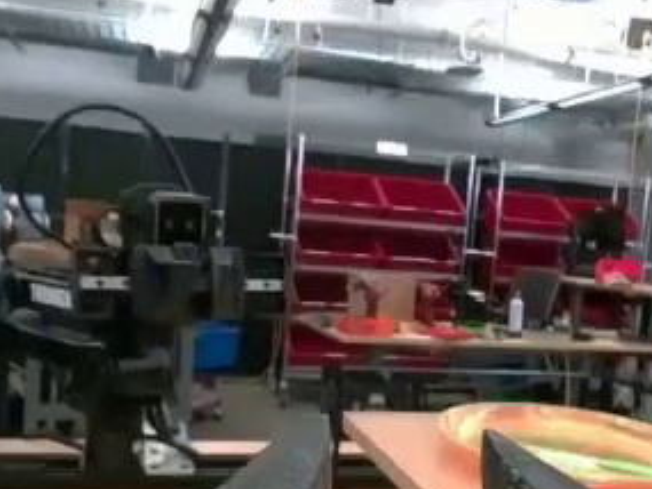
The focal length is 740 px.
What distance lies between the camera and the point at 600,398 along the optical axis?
430.6 centimetres

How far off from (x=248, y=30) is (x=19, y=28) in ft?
4.763

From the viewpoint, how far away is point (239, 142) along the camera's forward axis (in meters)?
5.015

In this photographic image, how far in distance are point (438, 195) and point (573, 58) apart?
143.3cm

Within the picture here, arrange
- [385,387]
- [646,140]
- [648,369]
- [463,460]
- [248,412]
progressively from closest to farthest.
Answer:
[463,460] → [385,387] → [248,412] → [648,369] → [646,140]

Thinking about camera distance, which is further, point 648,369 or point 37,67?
point 37,67

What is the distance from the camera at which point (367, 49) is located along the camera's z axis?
5082mm

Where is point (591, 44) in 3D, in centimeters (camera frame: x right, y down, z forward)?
(178.0, -133.1, 511.8)

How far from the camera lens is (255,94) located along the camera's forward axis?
17.054 ft

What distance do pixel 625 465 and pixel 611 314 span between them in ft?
13.459

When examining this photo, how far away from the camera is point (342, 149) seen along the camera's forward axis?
4.885 metres

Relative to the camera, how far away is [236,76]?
204.54 inches

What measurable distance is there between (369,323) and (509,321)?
2.543 feet

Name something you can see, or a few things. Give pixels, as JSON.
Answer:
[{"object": "plates", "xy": [575, 449]}]

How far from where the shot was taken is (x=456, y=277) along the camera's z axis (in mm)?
4428

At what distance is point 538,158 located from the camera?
544.5cm

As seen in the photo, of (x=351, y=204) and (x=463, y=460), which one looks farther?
(x=351, y=204)

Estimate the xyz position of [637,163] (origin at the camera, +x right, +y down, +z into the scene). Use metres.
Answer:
(2.256, -0.579, 5.456)
